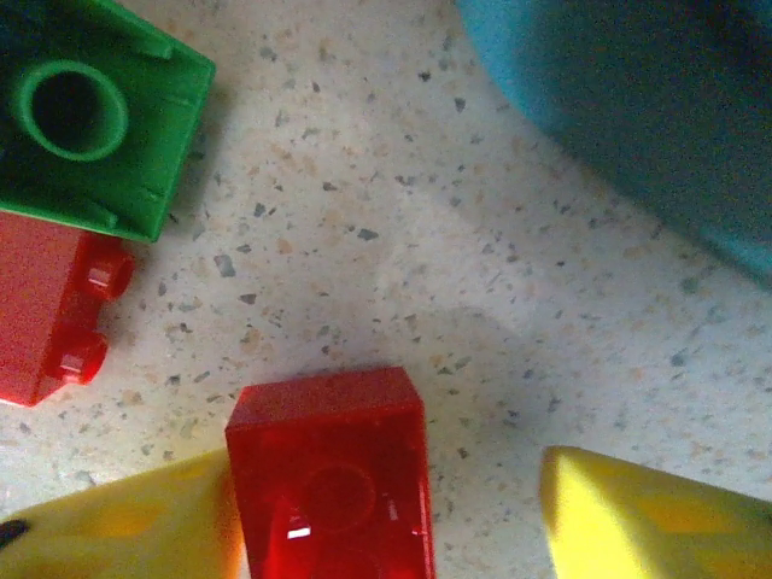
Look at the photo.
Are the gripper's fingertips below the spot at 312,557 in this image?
no
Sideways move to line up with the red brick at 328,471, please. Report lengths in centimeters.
left: 1.1 centimeters
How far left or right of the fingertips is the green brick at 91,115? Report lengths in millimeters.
left: 45 millimeters
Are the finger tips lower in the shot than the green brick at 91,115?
yes
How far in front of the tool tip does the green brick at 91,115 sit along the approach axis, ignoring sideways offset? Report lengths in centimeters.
roughly 0.6 centimeters
